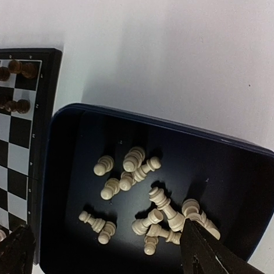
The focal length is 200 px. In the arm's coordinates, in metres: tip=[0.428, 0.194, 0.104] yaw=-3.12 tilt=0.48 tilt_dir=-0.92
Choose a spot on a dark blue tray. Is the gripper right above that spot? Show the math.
Dark blue tray: at (72, 169)
Spot straight below the gripper: (134, 186)
Offset right in the picture ≈ -0.070 m
Offset up in the picture ≈ 0.007 m
Picture right, in the arm's axes = (cos(yaw), sin(yaw)) = (cos(-3.12), sin(-3.12)) = (-1.000, -0.022)
Picture up, in the arm's axes = (-sin(yaw), cos(yaw)) = (0.022, -1.000)
Move = offset right * picture right + offset up * picture up = -0.070 * (-1.000, -0.022) + 0.007 * (0.022, -1.000) = (0.070, -0.005) m
Goal = tip + move = (0.428, 0.194) + (0.070, -0.005) = (0.498, 0.189) m
Length of the move = sqrt(0.070^2 + (-0.005)^2) = 0.070 m
Lined up (within 0.02 m)? 0.070 >= 0.02, so no
